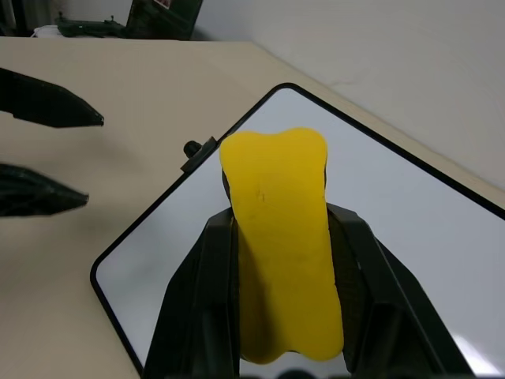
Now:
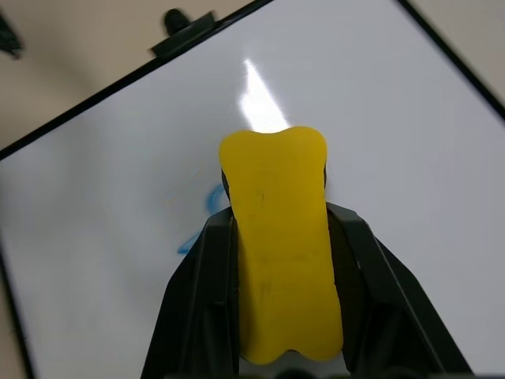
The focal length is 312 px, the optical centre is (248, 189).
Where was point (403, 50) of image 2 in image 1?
[323, 118]
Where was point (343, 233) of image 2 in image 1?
on the gripper
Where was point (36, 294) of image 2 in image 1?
[140, 330]
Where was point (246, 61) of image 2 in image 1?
hidden
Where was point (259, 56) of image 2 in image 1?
hidden
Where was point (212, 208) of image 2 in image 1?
hidden
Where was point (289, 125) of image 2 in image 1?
hidden
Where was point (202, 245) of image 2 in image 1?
on the gripper
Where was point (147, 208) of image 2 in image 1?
hidden
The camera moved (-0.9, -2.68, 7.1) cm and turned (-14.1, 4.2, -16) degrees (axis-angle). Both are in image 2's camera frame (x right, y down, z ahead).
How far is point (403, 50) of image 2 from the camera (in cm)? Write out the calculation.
Same point in image 1: (323, 118)
Lens distortion: small
With the camera's turn undone = (323, 118) rotated by (14.1, -4.2, 16) degrees = (333, 57)
Disparity in x = 333 - 403 = -70 px
Pixels from centre = 333 - 248 = 85 px
Depth = (focal length * move right - pixels from centre * move ahead) / disparity = (312 * (-0.9) - 85 * 7.1) / (-70) = (-280.8 - 603.5) / (-70) = -884.3 / (-70) = 12.6 cm
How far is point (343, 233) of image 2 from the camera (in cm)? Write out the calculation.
Same point in image 1: it moves with the camera, so can't triangulate
Estimated depth ≈ 7.7 cm
